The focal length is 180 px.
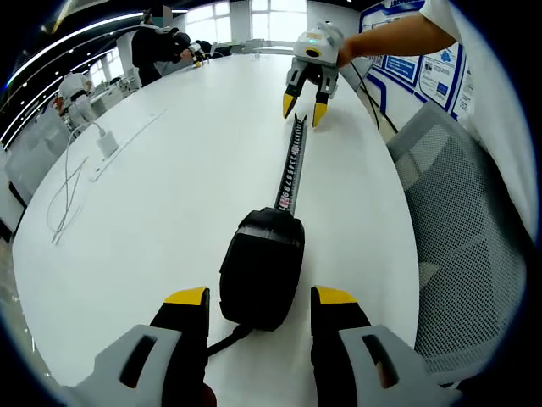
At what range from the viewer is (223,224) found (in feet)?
0.642

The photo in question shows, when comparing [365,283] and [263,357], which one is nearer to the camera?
[263,357]

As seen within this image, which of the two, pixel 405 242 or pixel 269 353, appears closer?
pixel 269 353

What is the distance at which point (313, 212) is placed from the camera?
206 mm

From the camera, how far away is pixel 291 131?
0.314 m

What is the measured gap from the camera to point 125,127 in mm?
378

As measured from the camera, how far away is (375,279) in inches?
6.12

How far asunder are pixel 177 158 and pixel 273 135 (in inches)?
6.73

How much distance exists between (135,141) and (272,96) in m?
0.377

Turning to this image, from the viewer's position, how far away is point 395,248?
0.176 m

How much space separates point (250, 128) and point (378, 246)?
0.289 metres

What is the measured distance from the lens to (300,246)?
9.6cm

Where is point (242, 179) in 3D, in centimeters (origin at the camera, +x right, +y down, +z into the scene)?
(-3.2, -3.7, 23.7)

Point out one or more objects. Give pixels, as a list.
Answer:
- white charger (106, 144)

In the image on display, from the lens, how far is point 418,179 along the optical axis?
23.6 centimetres

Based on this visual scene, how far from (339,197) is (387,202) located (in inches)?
3.17

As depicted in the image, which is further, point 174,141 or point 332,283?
point 174,141

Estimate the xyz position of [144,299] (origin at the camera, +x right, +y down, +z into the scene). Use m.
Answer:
(-0.129, 0.098, 0.138)
